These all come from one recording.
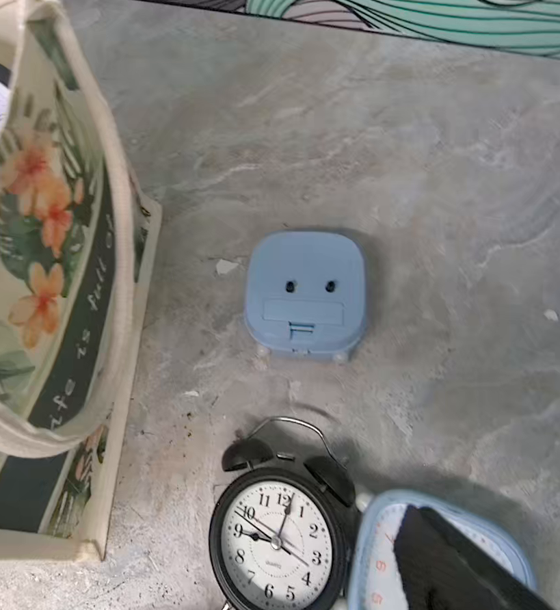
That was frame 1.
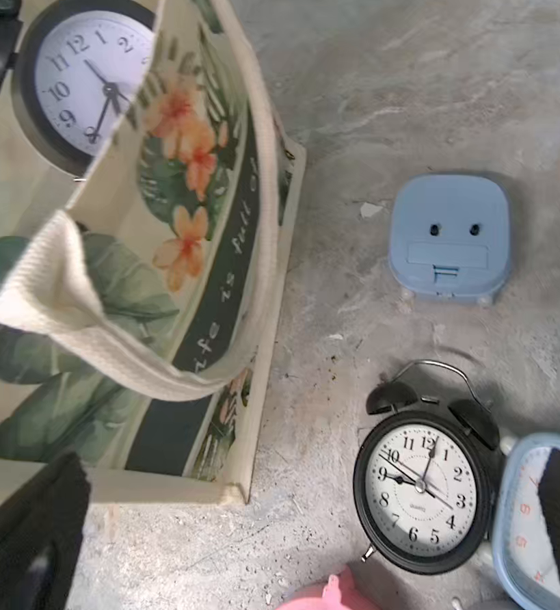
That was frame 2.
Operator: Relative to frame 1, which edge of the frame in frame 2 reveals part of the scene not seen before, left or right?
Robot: left
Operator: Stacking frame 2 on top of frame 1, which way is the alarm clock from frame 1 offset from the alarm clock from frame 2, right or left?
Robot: left
